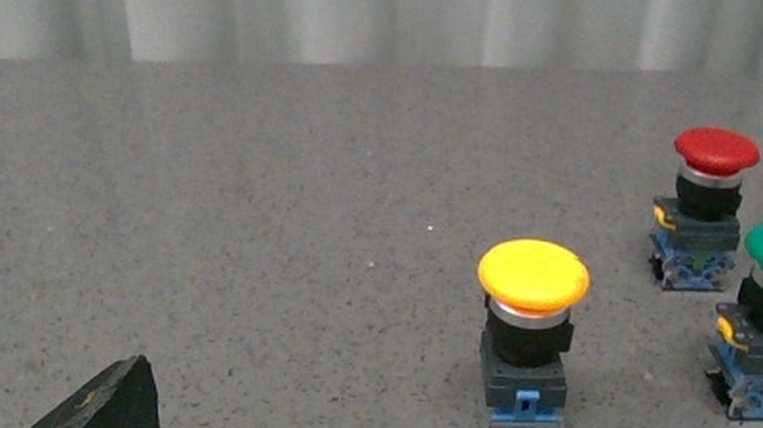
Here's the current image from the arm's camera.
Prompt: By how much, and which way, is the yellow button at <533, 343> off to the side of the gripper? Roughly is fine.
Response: 0.04m to the right

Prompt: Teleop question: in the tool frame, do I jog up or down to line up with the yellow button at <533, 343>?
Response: Down

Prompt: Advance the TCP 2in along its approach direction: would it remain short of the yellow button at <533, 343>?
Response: Yes

